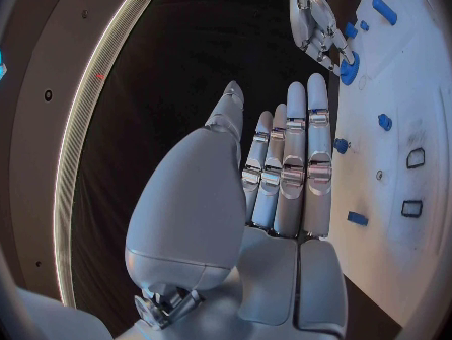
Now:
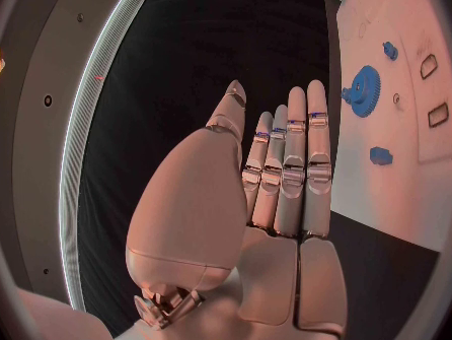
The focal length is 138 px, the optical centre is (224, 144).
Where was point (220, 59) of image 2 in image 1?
[221, 74]
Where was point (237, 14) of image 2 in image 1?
[241, 29]
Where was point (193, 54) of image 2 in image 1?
[194, 65]
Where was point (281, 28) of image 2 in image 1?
[283, 48]
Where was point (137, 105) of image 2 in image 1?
[137, 109]
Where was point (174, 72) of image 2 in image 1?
[175, 81]
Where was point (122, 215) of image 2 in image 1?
[117, 216]
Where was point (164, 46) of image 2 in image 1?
[167, 52]
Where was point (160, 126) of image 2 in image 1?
[159, 134]
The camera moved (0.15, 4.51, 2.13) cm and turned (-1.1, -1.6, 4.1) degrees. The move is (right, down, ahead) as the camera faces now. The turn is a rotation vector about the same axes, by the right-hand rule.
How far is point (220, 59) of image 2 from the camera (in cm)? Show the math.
Match in image 1: (221, 74)
Lens distortion: too large to triangulate
Depth by eye ≈ 65.3 cm
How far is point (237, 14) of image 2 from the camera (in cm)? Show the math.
Match in image 1: (241, 29)
Lens distortion: too large to triangulate
Depth by eye ≈ 68.0 cm
